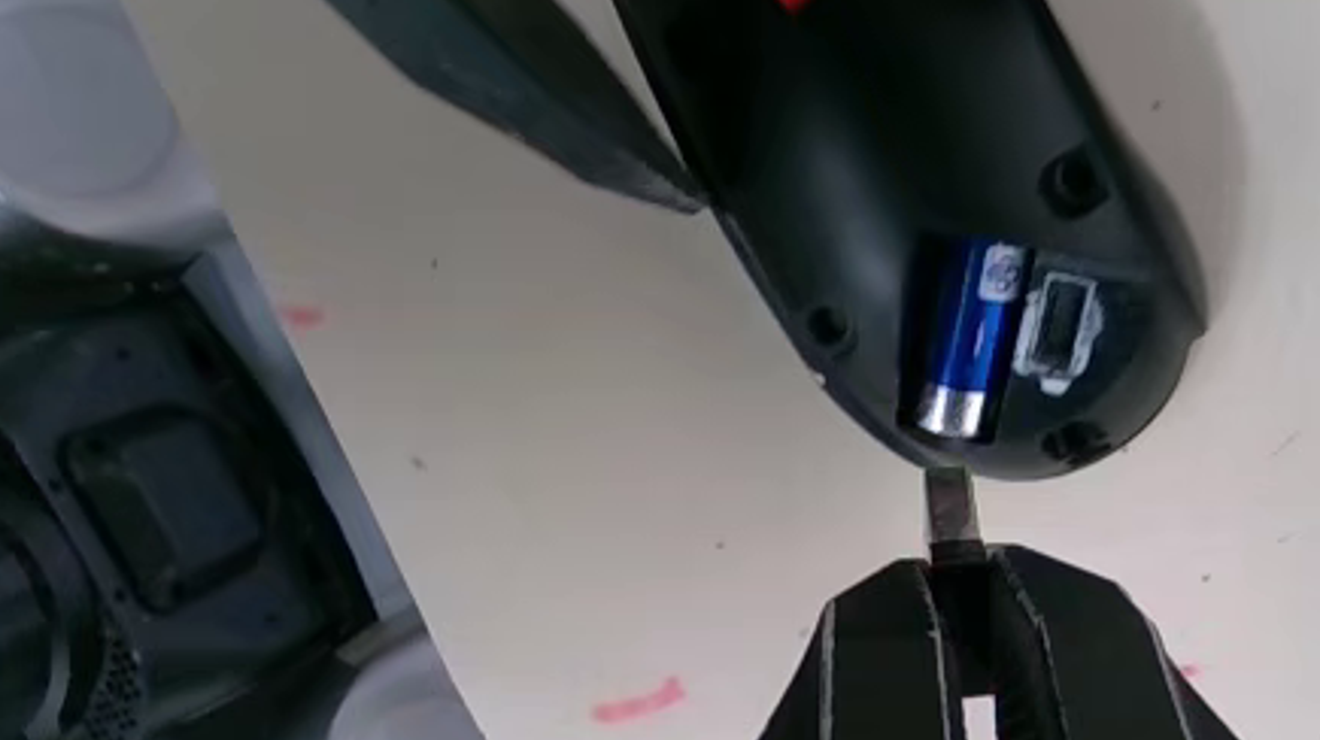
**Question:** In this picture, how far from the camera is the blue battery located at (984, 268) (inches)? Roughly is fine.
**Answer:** Its depth is about 7 in.

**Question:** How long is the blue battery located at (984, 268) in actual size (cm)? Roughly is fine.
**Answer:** 3 cm.

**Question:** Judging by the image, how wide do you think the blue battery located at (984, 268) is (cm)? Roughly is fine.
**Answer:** Roughly 1 cm.

